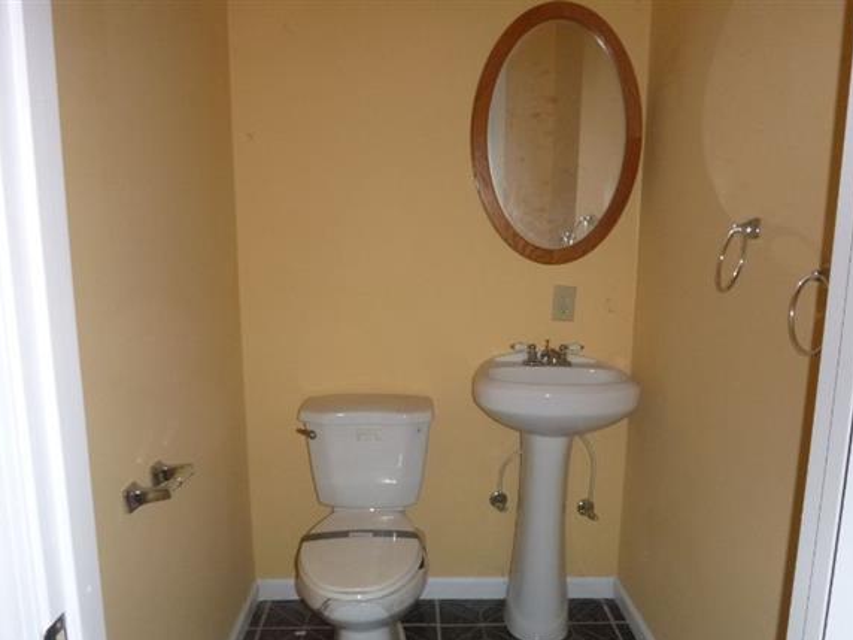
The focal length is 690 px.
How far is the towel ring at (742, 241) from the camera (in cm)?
151.5
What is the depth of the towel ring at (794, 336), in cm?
124.3
